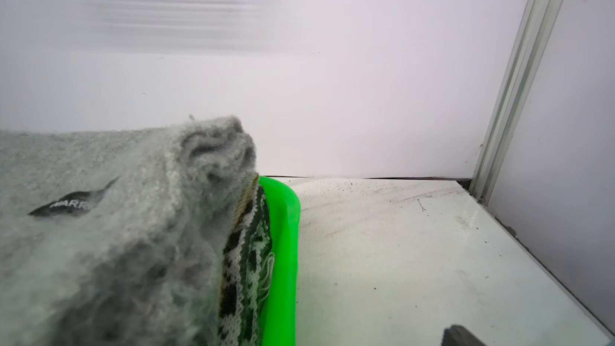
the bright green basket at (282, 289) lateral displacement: left 2.5 centimetres
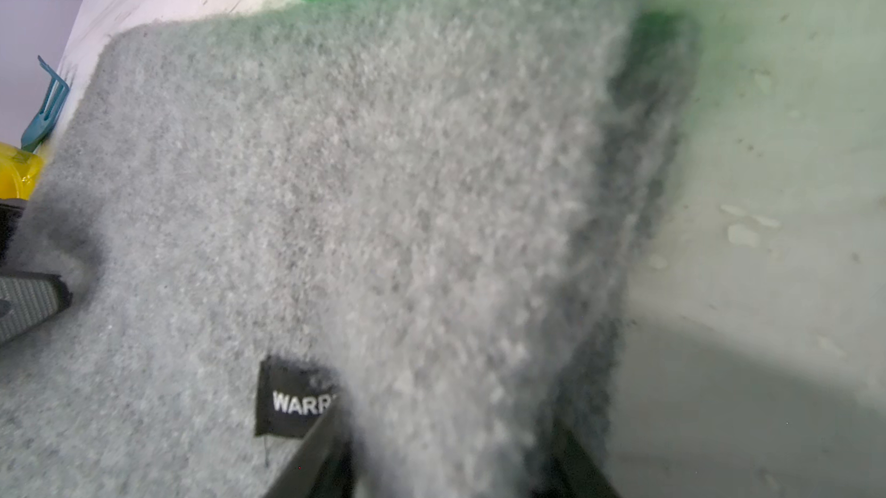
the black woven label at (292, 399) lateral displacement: left 4.3 centimetres
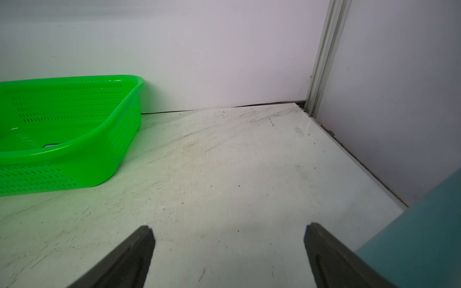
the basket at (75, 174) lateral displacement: left 22.4 centimetres
